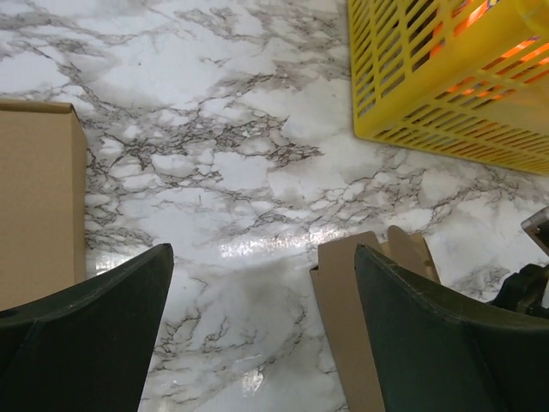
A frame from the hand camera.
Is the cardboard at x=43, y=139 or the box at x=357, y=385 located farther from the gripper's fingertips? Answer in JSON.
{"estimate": "box"}
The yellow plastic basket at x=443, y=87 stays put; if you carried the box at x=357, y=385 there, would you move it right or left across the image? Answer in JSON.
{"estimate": "right"}
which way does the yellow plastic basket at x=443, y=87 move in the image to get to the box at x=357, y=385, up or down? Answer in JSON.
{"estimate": "down"}
